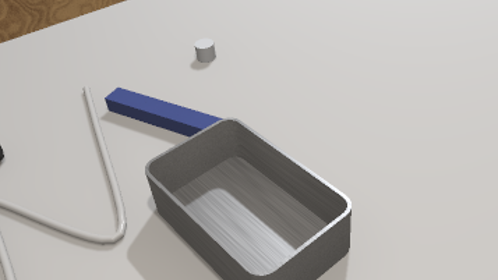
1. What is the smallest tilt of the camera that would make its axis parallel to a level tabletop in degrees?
Around 41 deg
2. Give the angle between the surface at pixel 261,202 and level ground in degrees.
Around 0 deg
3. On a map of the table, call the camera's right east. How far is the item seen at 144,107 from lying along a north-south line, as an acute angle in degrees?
Around 55 deg
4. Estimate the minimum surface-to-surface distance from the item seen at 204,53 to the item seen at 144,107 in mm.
Around 78 mm
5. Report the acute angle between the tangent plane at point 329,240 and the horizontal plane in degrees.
Around 90 deg
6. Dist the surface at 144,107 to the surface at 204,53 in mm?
Around 94 mm
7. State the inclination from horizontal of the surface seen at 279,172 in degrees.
Around 90 deg
